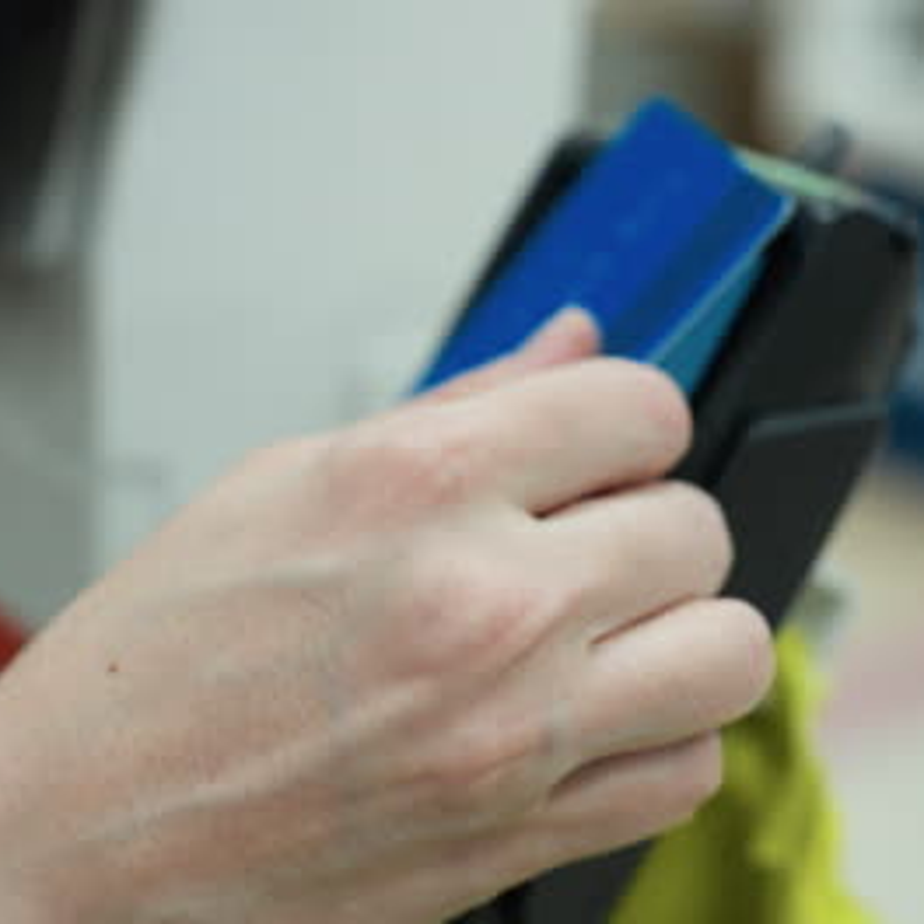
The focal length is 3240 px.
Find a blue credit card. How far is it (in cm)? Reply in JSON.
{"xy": [635, 253], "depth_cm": 51.9}
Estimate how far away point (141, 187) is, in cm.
62.1
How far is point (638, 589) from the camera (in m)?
0.487
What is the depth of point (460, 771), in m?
0.473
